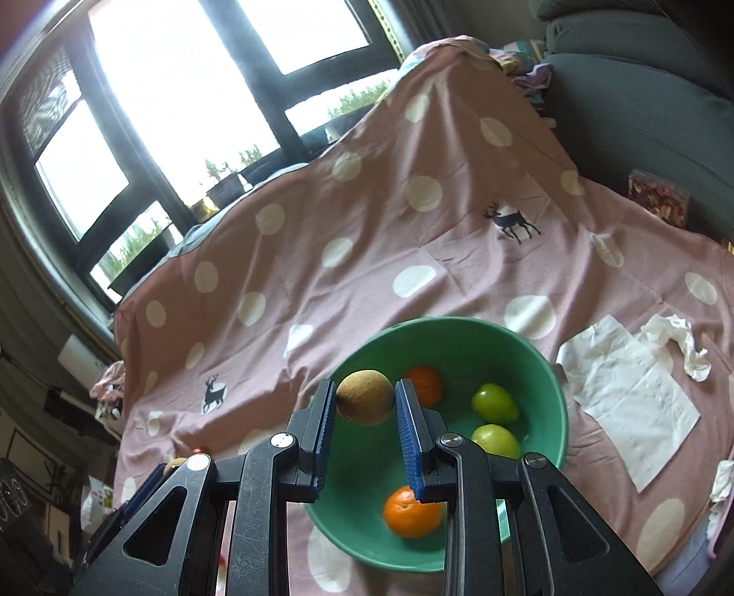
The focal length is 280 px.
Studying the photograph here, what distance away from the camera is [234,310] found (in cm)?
53.1

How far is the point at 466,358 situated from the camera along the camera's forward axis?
0.804ft

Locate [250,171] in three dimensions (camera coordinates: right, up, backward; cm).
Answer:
(-52.5, 64.9, -108.9)

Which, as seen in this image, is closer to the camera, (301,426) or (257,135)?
(301,426)

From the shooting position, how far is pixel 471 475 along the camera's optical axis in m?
0.064

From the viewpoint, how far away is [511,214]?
1.308 ft

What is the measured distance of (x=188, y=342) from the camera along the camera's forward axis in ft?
1.885

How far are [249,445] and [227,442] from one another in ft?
0.150

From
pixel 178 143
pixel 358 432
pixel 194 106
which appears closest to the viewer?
pixel 358 432

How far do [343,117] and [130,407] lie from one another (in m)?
1.387

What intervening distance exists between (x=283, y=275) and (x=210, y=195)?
0.930m

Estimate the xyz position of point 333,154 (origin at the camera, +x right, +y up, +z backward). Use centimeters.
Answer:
(-7.0, 34.4, -53.7)

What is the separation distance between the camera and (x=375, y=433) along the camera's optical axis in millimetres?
261

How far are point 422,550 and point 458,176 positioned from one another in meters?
0.520

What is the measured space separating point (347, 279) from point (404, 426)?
399 mm

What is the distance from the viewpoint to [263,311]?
0.506 metres

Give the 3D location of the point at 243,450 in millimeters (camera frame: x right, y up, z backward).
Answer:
(-165, -183, -324)

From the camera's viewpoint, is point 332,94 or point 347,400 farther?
point 332,94

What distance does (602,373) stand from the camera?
0.200 m

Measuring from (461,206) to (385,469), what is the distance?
41.6 centimetres

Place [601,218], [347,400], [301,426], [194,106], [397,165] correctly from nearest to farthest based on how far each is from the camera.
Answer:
1. [301,426]
2. [347,400]
3. [601,218]
4. [397,165]
5. [194,106]

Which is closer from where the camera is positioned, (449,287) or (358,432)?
(358,432)

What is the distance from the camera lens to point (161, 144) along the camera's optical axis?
81.6 cm
